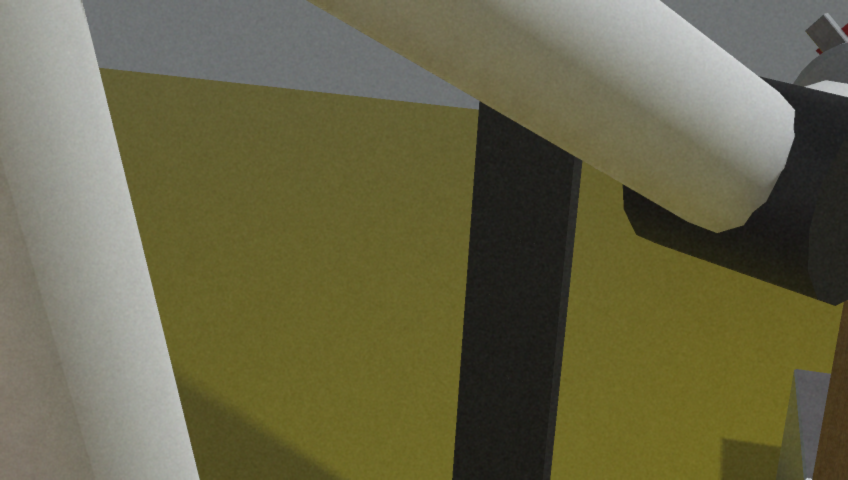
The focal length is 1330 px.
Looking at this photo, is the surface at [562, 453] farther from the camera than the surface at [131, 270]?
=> Yes
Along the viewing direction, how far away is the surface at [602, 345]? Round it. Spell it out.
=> Two hundred ninety-seven centimetres
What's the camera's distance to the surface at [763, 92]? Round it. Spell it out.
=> Forty-five centimetres
